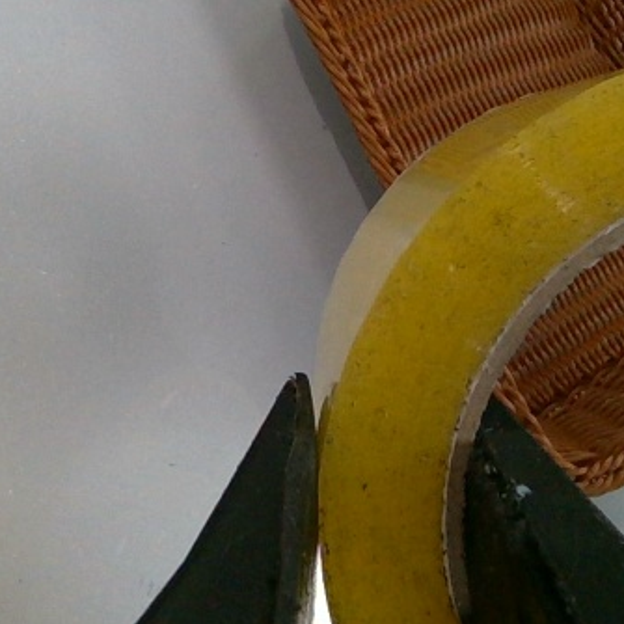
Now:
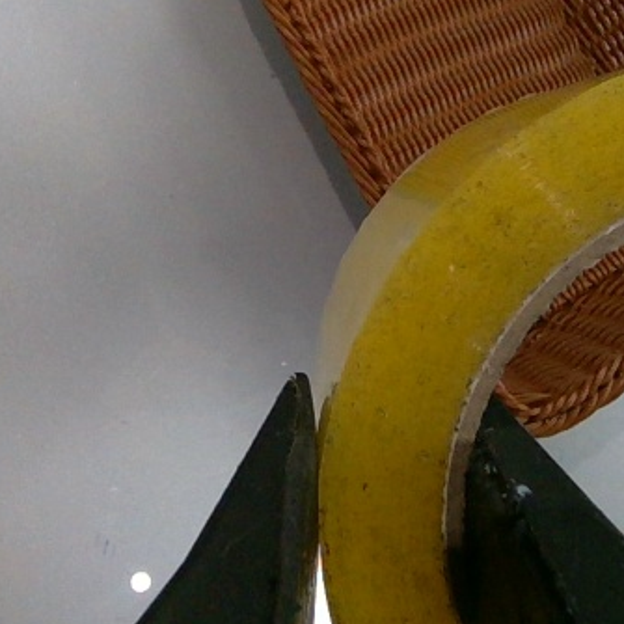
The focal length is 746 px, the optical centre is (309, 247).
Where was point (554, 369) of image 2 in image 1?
[599, 428]
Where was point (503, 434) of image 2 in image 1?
on the gripper
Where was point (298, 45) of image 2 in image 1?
[354, 101]
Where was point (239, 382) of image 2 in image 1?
hidden
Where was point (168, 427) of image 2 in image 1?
[214, 471]
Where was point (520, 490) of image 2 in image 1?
on the gripper
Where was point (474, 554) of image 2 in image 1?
on the gripper
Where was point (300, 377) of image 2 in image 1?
on the gripper
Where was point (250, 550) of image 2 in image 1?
on the gripper
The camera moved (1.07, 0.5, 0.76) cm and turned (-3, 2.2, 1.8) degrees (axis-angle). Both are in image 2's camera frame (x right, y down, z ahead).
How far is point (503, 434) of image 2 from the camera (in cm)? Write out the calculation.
Match in image 1: it moves with the camera, so can't triangulate
Estimated depth ≈ 8.4 cm
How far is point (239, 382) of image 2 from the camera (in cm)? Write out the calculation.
Match in image 1: hidden, so can't triangulate
Estimated depth ≈ 36.2 cm
